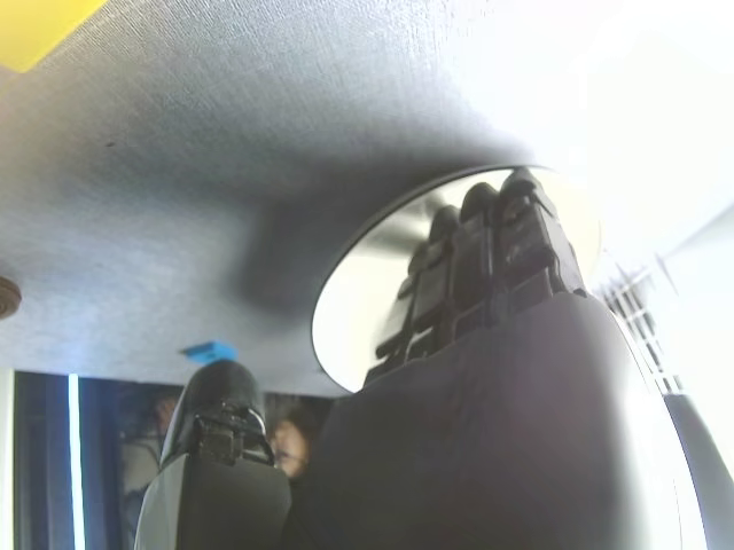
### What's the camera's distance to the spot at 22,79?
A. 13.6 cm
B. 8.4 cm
B

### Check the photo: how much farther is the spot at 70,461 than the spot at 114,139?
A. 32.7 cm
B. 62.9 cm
A

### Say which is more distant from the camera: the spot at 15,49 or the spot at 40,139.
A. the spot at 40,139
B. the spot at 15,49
A

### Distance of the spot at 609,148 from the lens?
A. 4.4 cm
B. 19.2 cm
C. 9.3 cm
B

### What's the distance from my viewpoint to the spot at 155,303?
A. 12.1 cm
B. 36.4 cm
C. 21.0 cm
C

